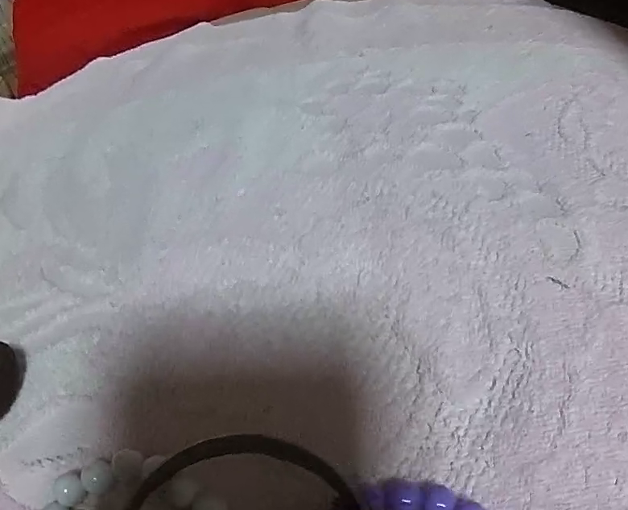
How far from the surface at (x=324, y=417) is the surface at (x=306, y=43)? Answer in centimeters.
My estimate is 28.2 cm.
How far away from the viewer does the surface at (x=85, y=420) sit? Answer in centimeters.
It's about 13.8 cm away.
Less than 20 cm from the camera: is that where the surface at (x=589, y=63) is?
no
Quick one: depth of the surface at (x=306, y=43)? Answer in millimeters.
Its depth is about 333 mm.
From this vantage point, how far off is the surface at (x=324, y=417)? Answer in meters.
About 0.131 m.
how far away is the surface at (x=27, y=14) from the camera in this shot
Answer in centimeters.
The depth is 57.3 cm.
